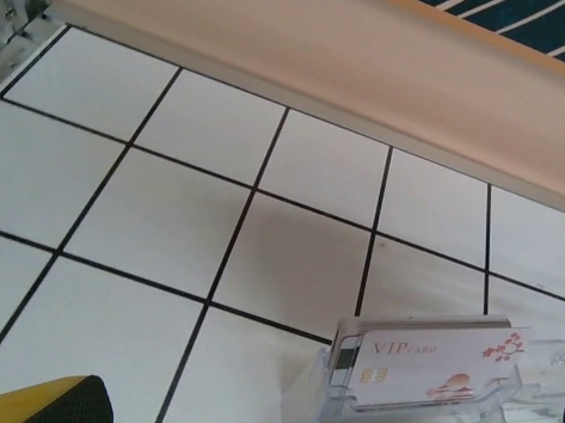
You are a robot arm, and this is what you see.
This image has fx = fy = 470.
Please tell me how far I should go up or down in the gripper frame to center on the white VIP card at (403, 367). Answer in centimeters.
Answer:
Move the gripper 7.7 cm down.
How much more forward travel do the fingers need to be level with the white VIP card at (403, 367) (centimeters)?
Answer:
9.2 cm forward.
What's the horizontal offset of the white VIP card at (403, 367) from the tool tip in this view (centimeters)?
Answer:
3.0 cm right or so.
